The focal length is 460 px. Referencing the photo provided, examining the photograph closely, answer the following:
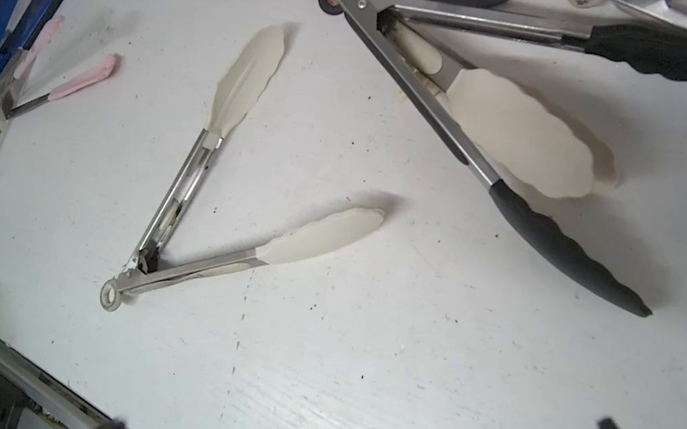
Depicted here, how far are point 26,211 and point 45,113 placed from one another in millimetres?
99

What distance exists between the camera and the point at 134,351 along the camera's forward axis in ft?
1.235

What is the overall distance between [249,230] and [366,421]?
0.491 feet

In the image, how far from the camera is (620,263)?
0.793 ft

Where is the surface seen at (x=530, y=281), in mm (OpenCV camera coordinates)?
(106, 35, 259)

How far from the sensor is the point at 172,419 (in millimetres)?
349

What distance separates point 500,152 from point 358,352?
0.477ft

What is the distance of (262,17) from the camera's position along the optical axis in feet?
1.252

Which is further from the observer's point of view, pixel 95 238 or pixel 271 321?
pixel 95 238

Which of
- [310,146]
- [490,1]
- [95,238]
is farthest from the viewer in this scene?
[95,238]

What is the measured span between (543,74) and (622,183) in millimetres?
76

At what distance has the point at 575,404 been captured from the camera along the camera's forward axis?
24.1cm

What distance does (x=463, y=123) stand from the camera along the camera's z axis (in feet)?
0.828

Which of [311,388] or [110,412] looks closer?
[311,388]

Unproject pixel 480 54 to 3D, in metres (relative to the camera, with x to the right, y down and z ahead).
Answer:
(0.090, -0.098, 0.294)

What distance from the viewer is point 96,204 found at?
0.426m

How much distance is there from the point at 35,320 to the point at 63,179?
12.6 cm

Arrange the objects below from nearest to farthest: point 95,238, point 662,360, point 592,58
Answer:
point 662,360, point 592,58, point 95,238

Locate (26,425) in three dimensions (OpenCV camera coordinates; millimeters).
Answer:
(-277, 171, 414)

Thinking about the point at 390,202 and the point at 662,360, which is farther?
the point at 390,202

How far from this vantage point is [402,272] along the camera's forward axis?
0.958 ft

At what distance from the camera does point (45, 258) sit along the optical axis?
0.443 metres
